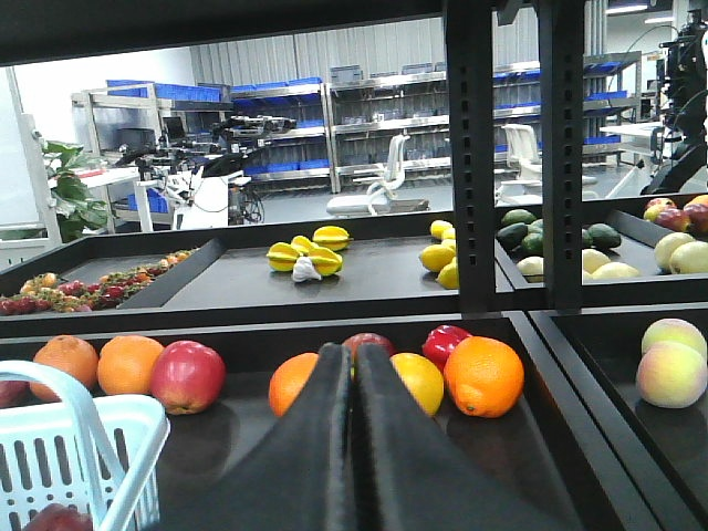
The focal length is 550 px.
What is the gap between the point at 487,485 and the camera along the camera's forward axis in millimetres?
70

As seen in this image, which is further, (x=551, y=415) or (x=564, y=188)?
(x=564, y=188)

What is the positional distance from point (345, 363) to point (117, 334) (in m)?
0.84

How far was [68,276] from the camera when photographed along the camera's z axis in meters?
1.48

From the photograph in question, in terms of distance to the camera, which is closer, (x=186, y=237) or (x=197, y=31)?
(x=197, y=31)

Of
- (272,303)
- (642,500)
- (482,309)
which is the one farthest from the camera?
(272,303)

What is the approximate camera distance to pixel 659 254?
3.491 feet

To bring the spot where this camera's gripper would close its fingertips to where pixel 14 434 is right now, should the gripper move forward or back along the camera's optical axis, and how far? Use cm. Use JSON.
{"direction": "forward", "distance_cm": 33.1}

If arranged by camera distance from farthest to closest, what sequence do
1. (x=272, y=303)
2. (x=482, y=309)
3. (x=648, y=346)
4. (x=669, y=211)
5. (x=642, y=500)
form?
(x=669, y=211), (x=272, y=303), (x=482, y=309), (x=648, y=346), (x=642, y=500)

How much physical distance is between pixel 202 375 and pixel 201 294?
0.54m

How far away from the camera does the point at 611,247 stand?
1.25 meters

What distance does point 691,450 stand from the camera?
561 mm

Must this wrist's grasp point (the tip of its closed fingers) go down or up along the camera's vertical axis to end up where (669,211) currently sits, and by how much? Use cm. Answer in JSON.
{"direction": "up", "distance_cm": 10.7}

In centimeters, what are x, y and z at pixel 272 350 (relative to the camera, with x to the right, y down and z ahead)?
(-12.8, 15.7, 82.2)

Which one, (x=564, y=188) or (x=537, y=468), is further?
(x=564, y=188)

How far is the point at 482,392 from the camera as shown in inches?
24.39

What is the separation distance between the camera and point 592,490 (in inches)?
17.90

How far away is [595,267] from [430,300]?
36.6 cm

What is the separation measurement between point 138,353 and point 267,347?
17.7 centimetres

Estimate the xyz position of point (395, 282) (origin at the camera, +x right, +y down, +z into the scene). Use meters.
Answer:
(0.078, 0.079, 1.172)

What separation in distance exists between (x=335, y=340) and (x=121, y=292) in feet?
2.10

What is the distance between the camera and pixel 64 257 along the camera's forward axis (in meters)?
1.53

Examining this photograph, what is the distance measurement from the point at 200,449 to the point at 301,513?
64.8cm

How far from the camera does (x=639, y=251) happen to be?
1229 millimetres

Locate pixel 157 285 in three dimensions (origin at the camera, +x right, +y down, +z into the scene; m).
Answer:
(-0.434, 0.088, 1.192)

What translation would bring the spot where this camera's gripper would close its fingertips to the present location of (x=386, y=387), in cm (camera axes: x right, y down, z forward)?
(0.5, -0.5, -2.4)

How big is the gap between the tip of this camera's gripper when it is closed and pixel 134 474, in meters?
0.30
